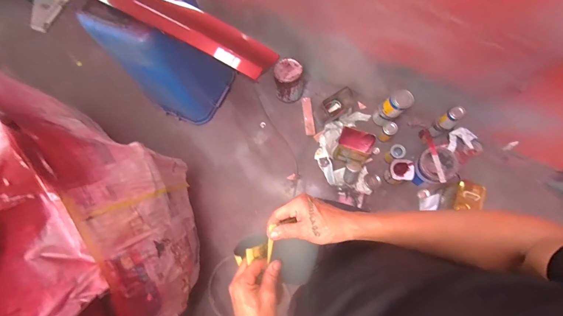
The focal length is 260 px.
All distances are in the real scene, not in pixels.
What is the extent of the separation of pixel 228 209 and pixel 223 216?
0.043 m

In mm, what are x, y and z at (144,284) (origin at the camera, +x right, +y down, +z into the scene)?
(-380, 351, 727)

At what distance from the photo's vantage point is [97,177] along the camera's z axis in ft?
2.538

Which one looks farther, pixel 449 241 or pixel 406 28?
pixel 406 28

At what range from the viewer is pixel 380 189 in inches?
55.92

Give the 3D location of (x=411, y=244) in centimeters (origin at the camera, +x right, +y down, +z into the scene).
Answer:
(18.8, 12.5, 37.9)

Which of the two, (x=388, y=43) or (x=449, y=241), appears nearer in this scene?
(x=449, y=241)

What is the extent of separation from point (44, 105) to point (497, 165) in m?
2.020

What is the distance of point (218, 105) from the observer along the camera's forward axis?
1.507 meters

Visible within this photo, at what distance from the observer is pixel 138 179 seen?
87.8 centimetres

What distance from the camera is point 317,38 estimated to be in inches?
52.91

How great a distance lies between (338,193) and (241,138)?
2.022 ft

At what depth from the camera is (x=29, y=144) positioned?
2.148 feet

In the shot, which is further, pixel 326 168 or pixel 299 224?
pixel 326 168

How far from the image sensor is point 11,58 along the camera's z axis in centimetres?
145.9

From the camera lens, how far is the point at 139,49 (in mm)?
980

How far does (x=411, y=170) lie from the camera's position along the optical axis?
1295 mm

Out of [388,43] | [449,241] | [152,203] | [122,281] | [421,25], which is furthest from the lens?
[388,43]

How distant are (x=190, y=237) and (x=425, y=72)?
49.72 inches

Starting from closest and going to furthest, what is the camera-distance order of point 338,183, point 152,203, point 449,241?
point 449,241, point 152,203, point 338,183

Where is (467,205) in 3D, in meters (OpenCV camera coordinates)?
(0.783, 0.200, 1.107)

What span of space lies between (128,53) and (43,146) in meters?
0.507

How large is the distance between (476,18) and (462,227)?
0.859m
